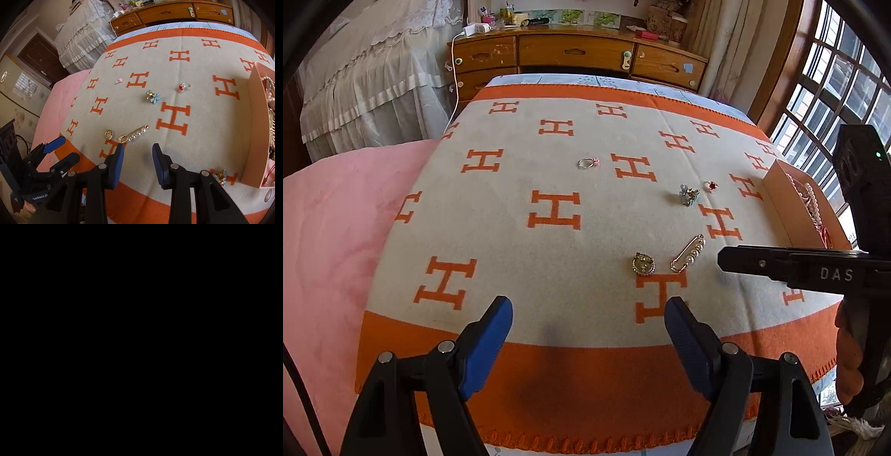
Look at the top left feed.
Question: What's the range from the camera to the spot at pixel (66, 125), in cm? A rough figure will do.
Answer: 29 cm, roughly.

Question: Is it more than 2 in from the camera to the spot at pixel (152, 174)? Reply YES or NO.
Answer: YES

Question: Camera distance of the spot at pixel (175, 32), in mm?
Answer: It's about 237 mm away.

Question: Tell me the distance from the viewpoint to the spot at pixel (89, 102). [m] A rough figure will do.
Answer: Roughly 0.26 m.

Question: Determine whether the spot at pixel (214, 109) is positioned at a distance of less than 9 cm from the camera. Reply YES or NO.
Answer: NO

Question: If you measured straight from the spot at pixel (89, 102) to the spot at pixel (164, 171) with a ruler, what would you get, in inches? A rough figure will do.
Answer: It comes to 10 in.

